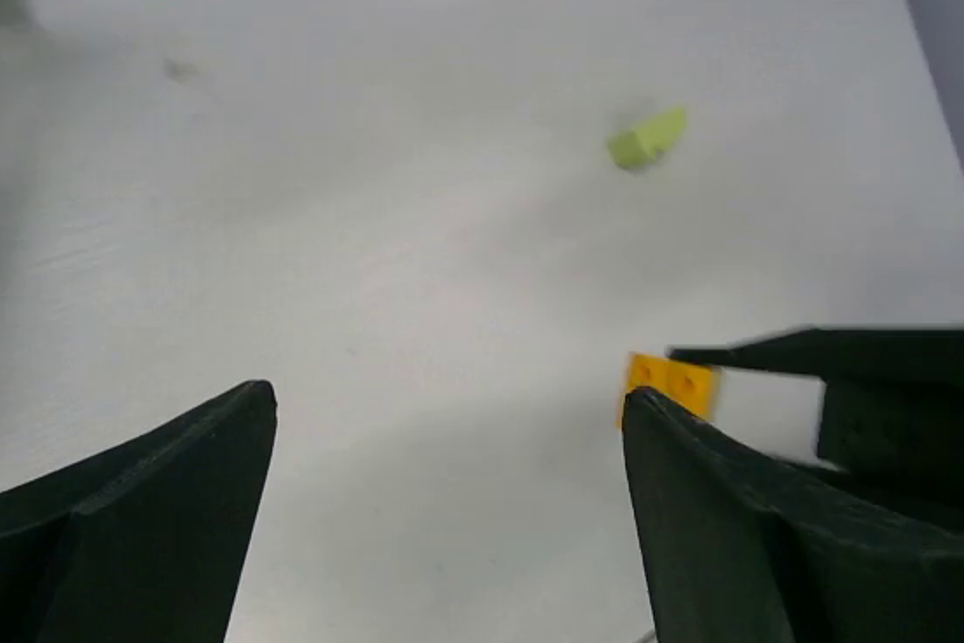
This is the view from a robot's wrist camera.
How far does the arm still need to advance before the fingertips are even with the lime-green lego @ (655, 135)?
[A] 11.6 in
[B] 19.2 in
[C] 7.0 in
[A] 11.6 in
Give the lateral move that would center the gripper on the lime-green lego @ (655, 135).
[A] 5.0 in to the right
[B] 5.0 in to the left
[A] 5.0 in to the right
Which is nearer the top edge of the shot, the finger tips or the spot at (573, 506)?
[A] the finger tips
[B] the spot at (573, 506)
[A] the finger tips
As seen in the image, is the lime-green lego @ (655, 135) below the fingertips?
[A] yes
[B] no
[B] no
